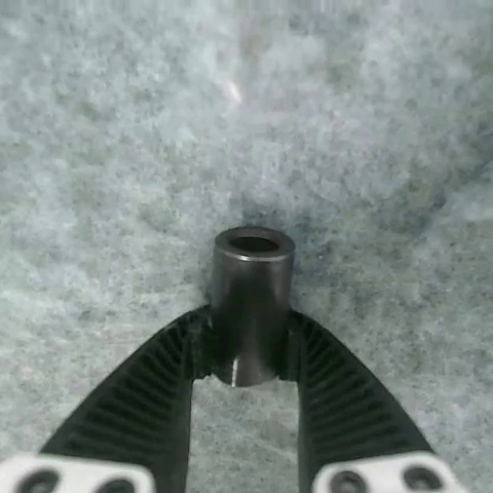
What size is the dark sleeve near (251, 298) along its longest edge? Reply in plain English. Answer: around 39 mm
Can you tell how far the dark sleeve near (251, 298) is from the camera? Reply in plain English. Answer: Depth: 102 mm.
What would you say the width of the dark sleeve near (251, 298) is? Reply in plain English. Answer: Best guess: 19 mm.
